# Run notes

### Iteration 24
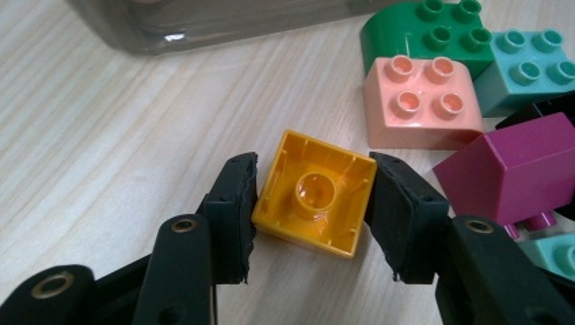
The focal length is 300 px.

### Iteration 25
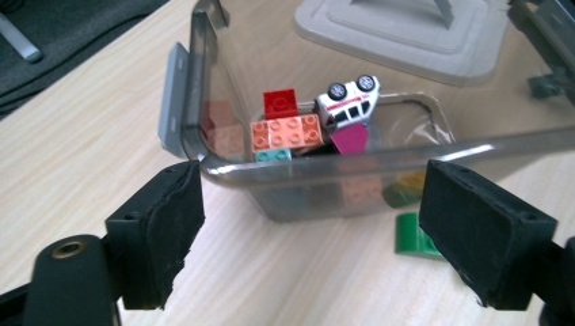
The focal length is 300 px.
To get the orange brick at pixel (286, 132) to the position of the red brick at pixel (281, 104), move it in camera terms 1 centimetre to the left, 3 centimetres up and 2 centimetres forward.
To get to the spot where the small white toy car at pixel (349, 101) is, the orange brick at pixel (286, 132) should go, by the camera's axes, 6 centimetres to the right, 3 centimetres up and 1 centimetre back.
